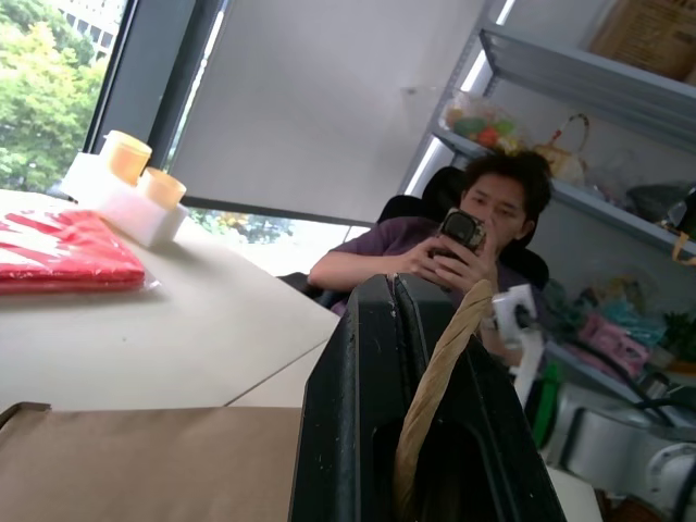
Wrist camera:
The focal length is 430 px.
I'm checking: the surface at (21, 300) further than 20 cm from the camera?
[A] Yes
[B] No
[A]

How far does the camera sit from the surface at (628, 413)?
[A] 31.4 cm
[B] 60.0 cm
[A]

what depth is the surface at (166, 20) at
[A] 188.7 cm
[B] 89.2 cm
[B]

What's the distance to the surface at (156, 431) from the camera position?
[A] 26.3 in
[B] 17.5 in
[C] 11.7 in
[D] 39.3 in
[C]

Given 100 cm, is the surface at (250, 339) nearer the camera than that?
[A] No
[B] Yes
[B]

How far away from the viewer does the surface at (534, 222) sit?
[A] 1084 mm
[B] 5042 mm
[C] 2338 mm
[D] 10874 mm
[A]

